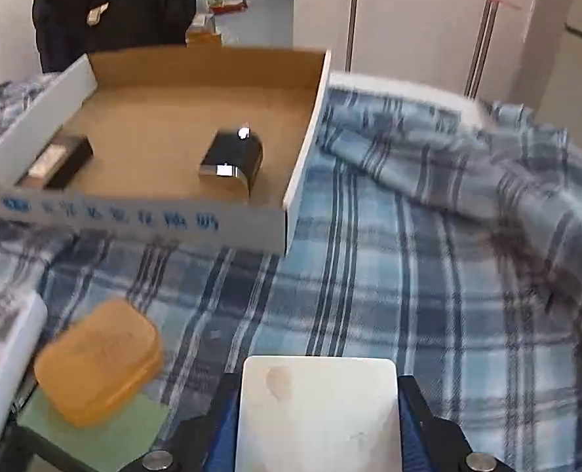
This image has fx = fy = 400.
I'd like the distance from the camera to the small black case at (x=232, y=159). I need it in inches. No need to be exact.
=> 9
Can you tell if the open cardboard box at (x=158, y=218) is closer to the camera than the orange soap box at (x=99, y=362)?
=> No.
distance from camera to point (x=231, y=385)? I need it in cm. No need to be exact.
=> 10
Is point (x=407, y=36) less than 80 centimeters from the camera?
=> No.
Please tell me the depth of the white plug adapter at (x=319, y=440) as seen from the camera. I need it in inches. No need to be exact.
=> 4
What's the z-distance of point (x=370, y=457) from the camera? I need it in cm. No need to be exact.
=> 9
